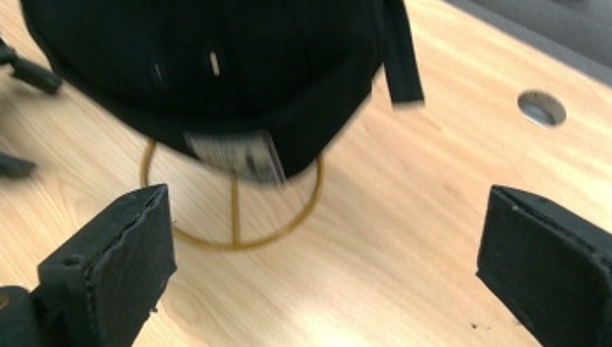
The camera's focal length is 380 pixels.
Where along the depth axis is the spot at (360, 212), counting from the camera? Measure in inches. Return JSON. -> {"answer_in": 12.7}
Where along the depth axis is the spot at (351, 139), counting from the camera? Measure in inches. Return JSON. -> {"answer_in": 14.3}
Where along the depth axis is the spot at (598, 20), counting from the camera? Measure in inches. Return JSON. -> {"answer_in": 57.8}
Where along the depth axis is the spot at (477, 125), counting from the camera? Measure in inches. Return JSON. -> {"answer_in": 15.2}
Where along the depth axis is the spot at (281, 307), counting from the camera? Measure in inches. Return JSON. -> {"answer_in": 10.8}
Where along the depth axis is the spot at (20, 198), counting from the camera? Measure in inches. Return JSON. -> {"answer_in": 11.8}
